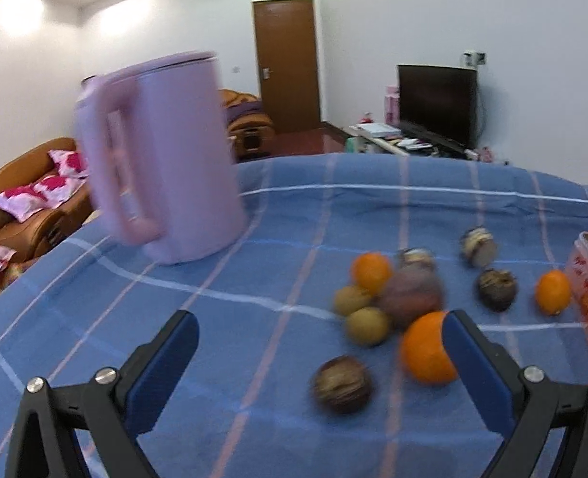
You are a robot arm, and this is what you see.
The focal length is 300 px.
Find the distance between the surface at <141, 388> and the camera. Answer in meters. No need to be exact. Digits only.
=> 0.07
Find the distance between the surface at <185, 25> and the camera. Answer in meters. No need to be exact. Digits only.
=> 3.08
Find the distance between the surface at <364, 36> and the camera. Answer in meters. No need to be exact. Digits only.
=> 2.37
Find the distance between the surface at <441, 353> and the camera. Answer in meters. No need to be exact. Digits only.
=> 0.14
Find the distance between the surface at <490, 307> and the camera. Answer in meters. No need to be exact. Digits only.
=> 0.20
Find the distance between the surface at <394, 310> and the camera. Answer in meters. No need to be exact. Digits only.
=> 0.18
